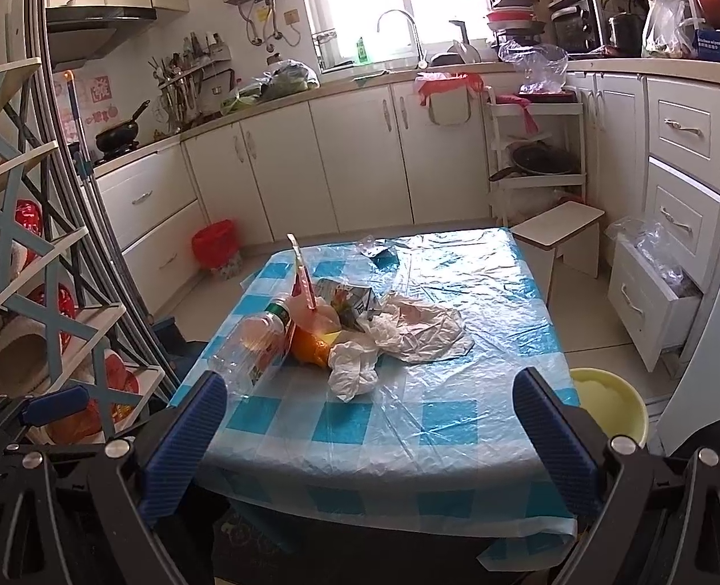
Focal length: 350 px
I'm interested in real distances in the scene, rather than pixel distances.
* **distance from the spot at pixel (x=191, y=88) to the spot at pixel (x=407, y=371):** 219 cm.
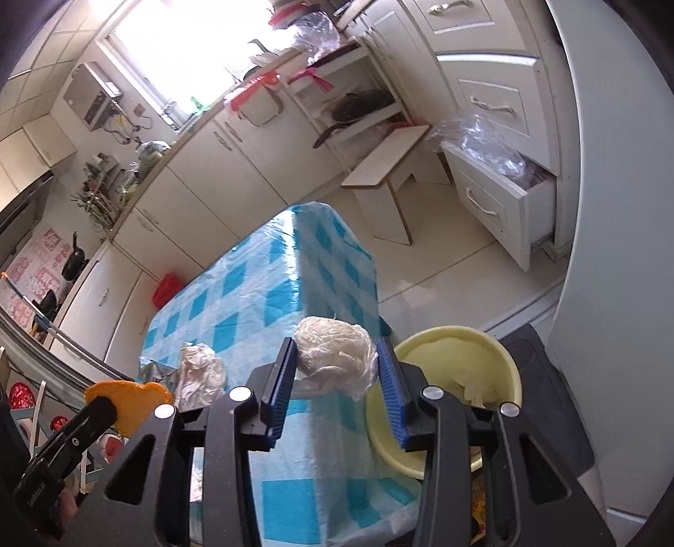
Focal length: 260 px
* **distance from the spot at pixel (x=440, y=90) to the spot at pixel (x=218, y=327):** 77 cm.
